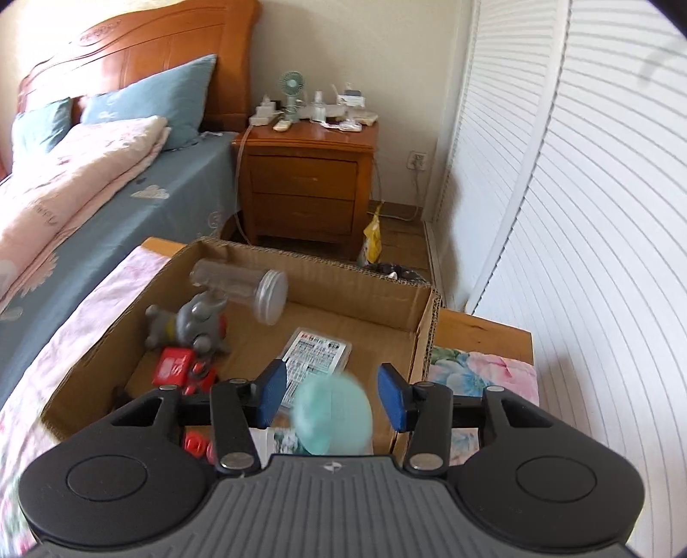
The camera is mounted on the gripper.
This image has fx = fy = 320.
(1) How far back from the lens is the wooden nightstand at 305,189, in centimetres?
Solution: 105.6 centimetres, roughly.
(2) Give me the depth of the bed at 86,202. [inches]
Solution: Somewhere near 25.3 inches.
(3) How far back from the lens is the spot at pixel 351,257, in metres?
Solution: Estimated at 1.239 metres.
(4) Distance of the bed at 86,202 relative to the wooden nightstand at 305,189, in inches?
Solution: I get 28.0 inches.
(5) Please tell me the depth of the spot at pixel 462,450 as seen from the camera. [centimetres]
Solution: 23.0 centimetres, roughly.
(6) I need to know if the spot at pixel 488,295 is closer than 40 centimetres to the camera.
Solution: No
